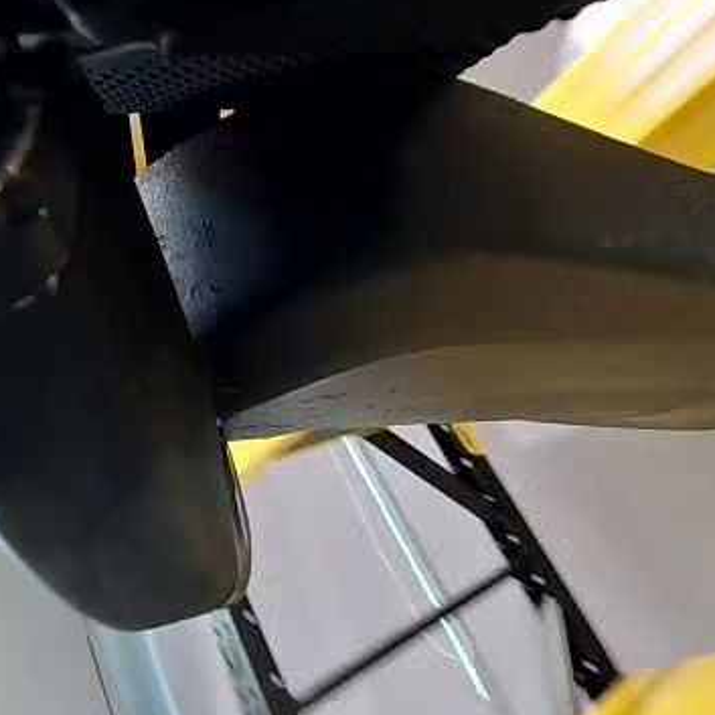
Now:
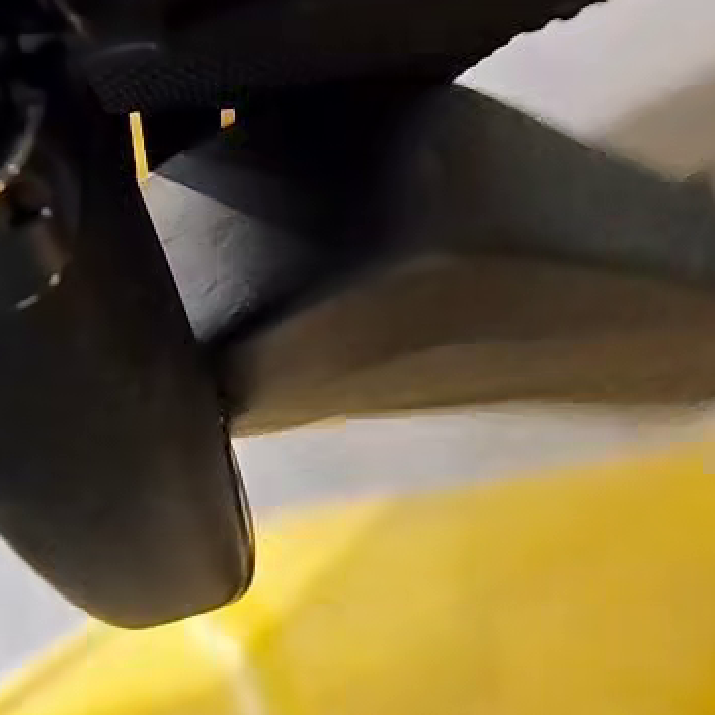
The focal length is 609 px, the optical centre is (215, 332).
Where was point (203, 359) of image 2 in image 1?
on the gripper
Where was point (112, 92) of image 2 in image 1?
on the gripper
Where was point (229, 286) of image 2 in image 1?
moved
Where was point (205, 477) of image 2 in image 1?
on the gripper
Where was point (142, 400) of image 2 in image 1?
on the gripper
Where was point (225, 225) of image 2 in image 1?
moved
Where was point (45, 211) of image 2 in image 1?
on the gripper
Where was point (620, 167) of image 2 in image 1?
on the gripper
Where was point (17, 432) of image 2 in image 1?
on the gripper
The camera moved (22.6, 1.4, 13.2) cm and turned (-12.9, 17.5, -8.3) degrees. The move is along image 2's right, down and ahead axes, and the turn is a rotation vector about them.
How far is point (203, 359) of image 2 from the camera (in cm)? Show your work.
Same point in image 1: it moves with the camera, so can't triangulate
Depth by eye ≈ 7.4 cm
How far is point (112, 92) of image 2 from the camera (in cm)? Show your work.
Same point in image 1: it moves with the camera, so can't triangulate
Depth by eye ≈ 6.1 cm
